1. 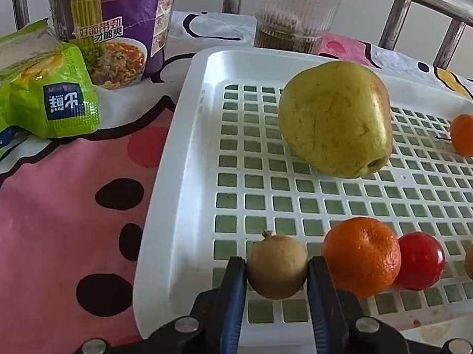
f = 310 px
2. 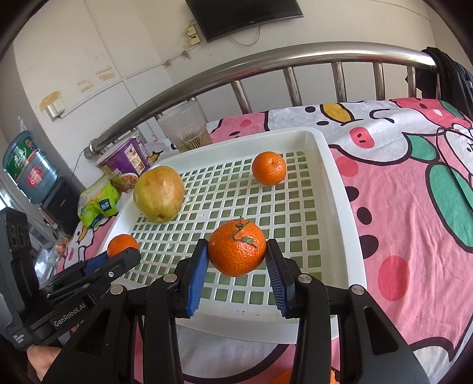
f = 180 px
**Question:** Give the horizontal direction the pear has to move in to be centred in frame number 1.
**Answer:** left

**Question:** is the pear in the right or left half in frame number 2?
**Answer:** left

